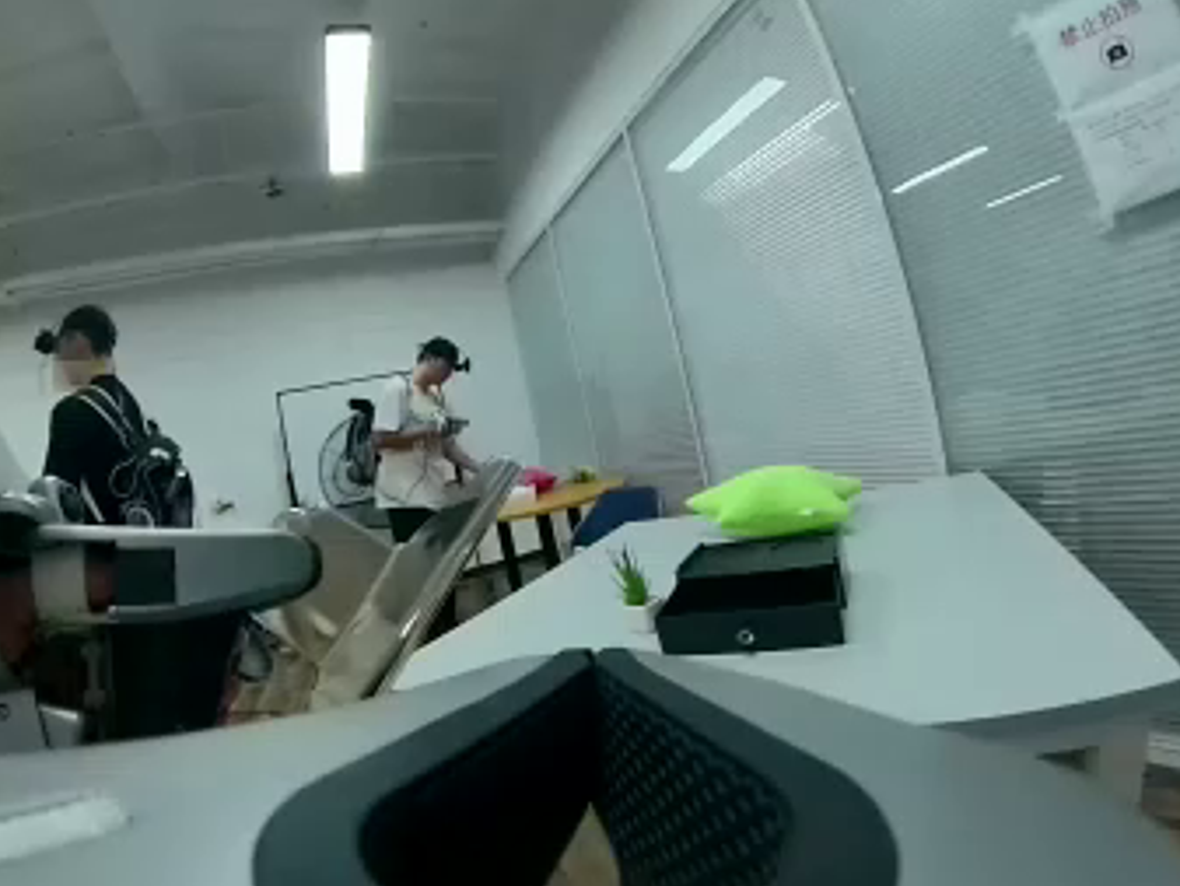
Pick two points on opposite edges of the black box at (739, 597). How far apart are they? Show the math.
True span ≈ 25.1 cm
Opposite edges: (668, 604), (846, 587)
Apparent span = √((846 − 668)² + (604 − 587)²) = 179 px
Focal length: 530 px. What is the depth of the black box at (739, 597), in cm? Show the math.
Depth = focal length × true span / apparent span = 530 × 25.1 / 179 = 74.3 cm
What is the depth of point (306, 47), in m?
2.484
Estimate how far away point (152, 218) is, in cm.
309.9
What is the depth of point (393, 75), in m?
2.927
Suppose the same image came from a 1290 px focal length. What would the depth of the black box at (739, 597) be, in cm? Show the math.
Depth = focal length × true span / apparent span = 1290 × 25.1 / 179 = 180.9 cm
